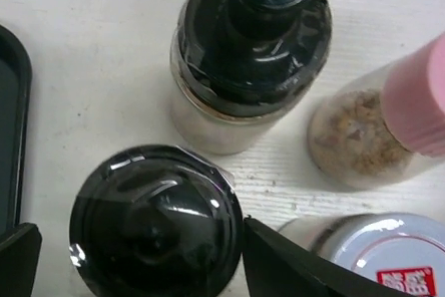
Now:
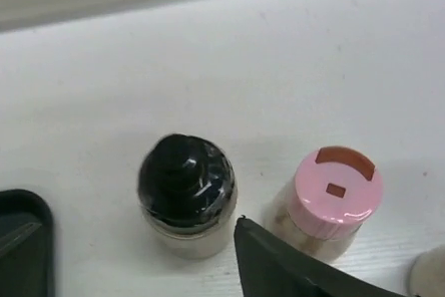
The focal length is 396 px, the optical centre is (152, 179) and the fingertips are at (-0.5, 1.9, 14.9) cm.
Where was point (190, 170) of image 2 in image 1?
[286, 7]
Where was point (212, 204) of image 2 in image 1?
[296, 75]
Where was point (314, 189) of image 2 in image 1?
out of view
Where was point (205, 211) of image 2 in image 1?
[283, 84]
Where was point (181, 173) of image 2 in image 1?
[273, 7]
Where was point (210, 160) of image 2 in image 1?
[309, 3]
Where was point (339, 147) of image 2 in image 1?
out of view
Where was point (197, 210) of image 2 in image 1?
[267, 81]
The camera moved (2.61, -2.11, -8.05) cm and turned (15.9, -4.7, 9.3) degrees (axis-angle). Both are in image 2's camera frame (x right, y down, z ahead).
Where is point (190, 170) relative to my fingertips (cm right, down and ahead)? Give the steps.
Match in image 1: (286, 7)
Lens distortion: small
With the camera's turn undone = (286, 7) rotated by (-15.9, 4.7, -9.3) degrees = (291, 103)
Disparity in x = 291 - 190 = 101 px
Pixels from centre = 291 - 152 = 139 px
Depth = (focal length * move right - pixels from centre * move ahead) / disparity = (396 * 2.61 - 139 * (-8.05)) / 101 = (1033.56 - (-1118.95)) / 101 = 2152.51 / 101 = 21.3 cm
Right of the camera = (x - centre x) * depth / focal length = (190 - 152) * 21.3 / 396 = 2.0 cm
Down from the camera = (y - centre y) * depth / focal length = (170 - 179) * 21.3 / 396 = -0.5 cm
From the fingertips = (right, down, depth) - fingertips = (2.0, -0.5, 21.3) - (-0.5, 1.9, 14.9) = (2.5, -2.4, 6.4) cm
Between the fingers? no
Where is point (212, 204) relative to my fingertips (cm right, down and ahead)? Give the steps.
Match in image 1: (296, 75)
Lens distortion: small
With the camera's turn undone = (296, 75) rotated by (-15.9, 4.7, -9.3) degrees = (317, 161)
Disparity in x = 317 - 212 = 105 px
Pixels from centre = 317 - 152 = 165 px
Depth = (focal length * move right - pixels from centre * move ahead) / disparity = (396 * 2.61 - 165 * (-8.05)) / 105 = (1033.56 - (-1328.25)) / 105 = 2361.81 / 105 = 22.5 cm
Right of the camera = (x - centre x) * depth / focal length = (212 - 152) * 22.5 / 396 = 3.4 cm
Down from the camera = (y - centre y) * depth / focal length = (204 - 179) * 22.5 / 396 = 1.4 cm
From the fingertips = (right, down, depth) - fingertips = (3.4, 1.4, 22.5) - (-0.5, 1.9, 14.9) = (3.9, -0.5, 7.6) cm
Between the fingers? no
